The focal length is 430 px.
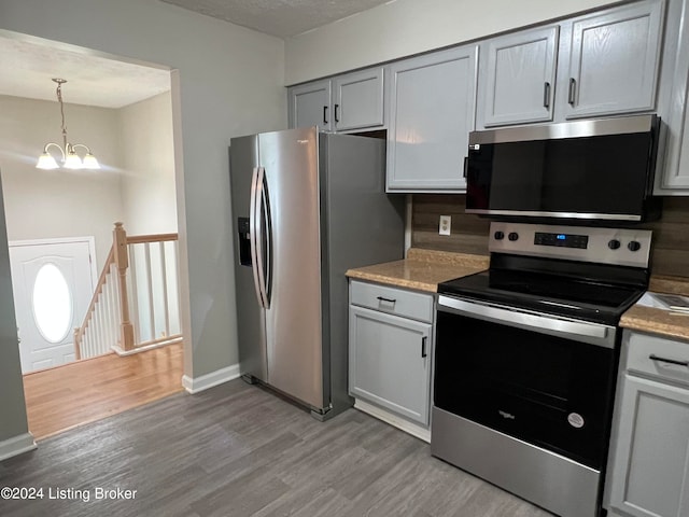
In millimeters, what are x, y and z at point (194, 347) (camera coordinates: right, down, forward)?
(-1000, 592, 2834)

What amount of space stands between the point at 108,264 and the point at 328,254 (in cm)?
246

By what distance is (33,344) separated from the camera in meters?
5.25

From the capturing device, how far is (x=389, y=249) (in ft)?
8.98

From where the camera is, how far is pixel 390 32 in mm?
2449

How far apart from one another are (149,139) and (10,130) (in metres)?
1.46

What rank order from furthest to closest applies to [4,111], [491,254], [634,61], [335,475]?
[4,111]
[491,254]
[335,475]
[634,61]

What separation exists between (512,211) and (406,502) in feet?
4.61

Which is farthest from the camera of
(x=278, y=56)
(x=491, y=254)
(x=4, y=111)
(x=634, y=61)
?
(x=4, y=111)

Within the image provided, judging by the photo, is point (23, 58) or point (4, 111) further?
point (4, 111)

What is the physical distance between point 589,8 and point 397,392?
2.00m

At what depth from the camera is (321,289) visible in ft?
7.86

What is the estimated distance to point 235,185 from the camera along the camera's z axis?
2.83m

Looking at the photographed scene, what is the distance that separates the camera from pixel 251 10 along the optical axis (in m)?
2.56

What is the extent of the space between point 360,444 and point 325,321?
683 mm

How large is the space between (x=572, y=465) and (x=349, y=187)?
1.68m

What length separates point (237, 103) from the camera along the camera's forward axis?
9.46 feet

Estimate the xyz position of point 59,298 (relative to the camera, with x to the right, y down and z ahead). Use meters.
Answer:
(-3.61, 0.51, 5.40)

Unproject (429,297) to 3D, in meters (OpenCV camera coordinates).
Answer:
(0.42, 0.20, 2.13)

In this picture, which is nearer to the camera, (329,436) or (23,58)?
(329,436)

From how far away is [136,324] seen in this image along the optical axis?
423 centimetres

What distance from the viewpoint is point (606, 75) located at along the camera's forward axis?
5.81ft

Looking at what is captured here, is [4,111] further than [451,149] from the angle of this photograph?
Yes
